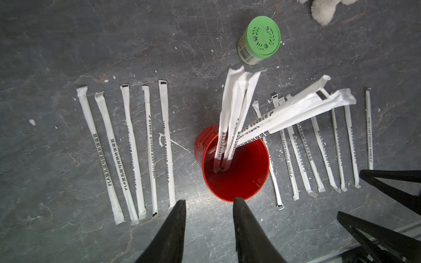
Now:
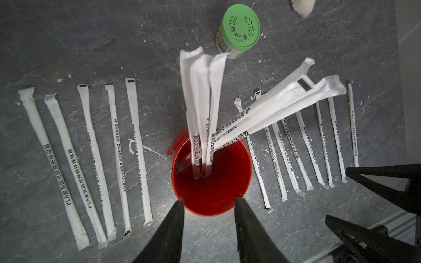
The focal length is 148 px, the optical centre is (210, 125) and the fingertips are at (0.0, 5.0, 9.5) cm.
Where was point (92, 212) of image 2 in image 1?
[127, 193]
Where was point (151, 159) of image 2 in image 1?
[177, 152]
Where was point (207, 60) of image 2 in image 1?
[247, 76]
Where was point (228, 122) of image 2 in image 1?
[252, 122]
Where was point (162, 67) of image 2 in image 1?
[189, 71]
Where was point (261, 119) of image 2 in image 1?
[282, 121]
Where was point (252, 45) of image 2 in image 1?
[272, 53]
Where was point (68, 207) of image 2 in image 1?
[109, 187]
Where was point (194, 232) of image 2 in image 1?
[211, 220]
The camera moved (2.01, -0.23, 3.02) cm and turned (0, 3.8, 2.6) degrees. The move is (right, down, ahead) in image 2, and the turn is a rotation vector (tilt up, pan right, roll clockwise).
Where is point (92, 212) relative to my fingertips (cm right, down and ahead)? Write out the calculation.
Match in image 1: (127, 193)
Lens distortion: small
With the camera's turn undone = (127, 193) rotated by (0, -3.8, -2.6) degrees = (117, 200)
Shift in x = 117 - 92 = 25 px
Pixels from centre = 117 - 210 = -93 px
Depth = (focal length * move right - pixels from centre * move ahead) / shift = (148 * 2.01 - (-93) * 3.02) / 25 = (297.48 - (-280.86)) / 25 = 578.34 / 25 = 23.1 cm
Right of the camera ~ -18.5 cm
Down from the camera ~ 12.7 cm
Offset = (right, down, depth) - fingertips = (-18.5, 12.7, 23.1) - (0.0, 5.0, 9.5) = (-18.5, 7.7, 13.6) cm
Would the fingertips close on that exact spot? no
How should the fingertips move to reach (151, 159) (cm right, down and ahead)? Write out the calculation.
Match in image 1: (177, 152)
Lens distortion: small
With the camera's turn undone = (177, 152) rotated by (0, -3.8, -2.6) degrees = (168, 154)
Shift in x = 168 - 151 = 17 px
Pixels from centre = 168 - 210 = -42 px
Depth = (focal length * move right - pixels from centre * move ahead) / shift = (148 * 2.01 - (-42) * 3.02) / 17 = (297.48 - (-126.84)) / 17 = 424.32 / 17 = 25.0 cm
Right of the camera ~ -9.9 cm
Down from the camera ~ 5.3 cm
Offset = (right, down, depth) - fingertips = (-9.9, 5.3, 25.0) - (0.0, 5.0, 9.5) = (-9.9, 0.3, 15.5) cm
Would the fingertips close on that exact spot? no
